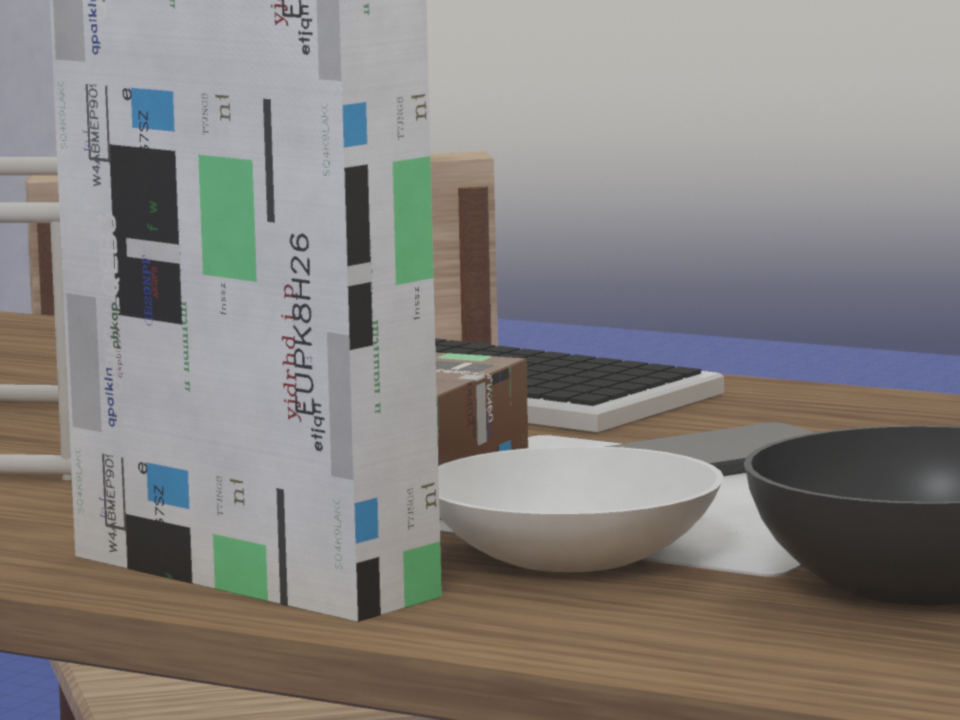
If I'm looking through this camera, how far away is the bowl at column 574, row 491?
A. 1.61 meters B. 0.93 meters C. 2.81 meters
A. 1.61 meters
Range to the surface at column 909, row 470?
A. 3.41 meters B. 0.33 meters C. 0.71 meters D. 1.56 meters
D. 1.56 meters
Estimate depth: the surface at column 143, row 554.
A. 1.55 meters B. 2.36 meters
A. 1.55 meters
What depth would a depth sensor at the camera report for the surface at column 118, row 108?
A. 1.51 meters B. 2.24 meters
A. 1.51 meters
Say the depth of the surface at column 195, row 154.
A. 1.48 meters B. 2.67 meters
A. 1.48 meters
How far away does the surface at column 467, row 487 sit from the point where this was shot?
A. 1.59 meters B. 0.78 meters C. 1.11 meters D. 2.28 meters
A. 1.59 meters
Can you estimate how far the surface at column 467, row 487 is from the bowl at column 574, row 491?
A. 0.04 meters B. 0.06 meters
B. 0.06 meters
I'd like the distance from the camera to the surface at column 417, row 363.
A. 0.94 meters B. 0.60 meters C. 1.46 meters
C. 1.46 meters
